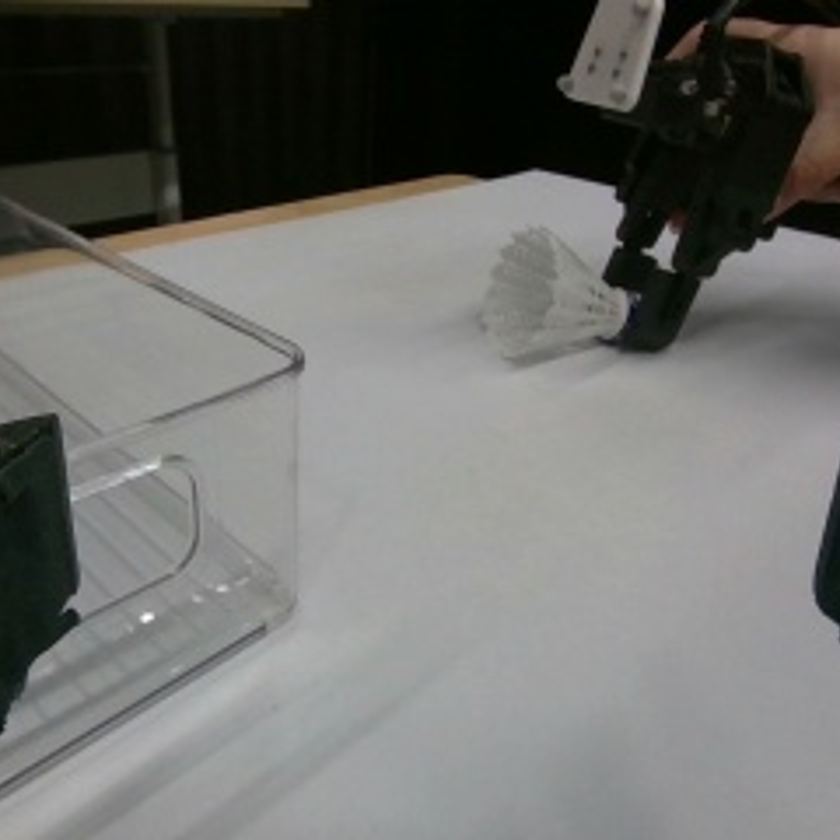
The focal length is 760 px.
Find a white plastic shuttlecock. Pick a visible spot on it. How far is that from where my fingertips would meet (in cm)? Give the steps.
Where the fingertips would meet: pixel (439, 471), depth ≈ 11.4 cm
White plastic shuttlecock: pixel (551, 306), depth ≈ 35.4 cm
Forward = object depth - fingertip depth = 35.4 - 11.4 = 24.0 cm
Right of the fingertips ≈ 7.3 cm
Down from the fingertips ≈ -6.1 cm
Straight-line distance = sqrt(forward^2 + right^2 + down^2) = sqrt(24.0^2 + 7.3^2 + (-6.1)^2) = 25.8 cm
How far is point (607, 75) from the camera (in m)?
0.317
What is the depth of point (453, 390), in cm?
33.5
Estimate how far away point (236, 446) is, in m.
0.166
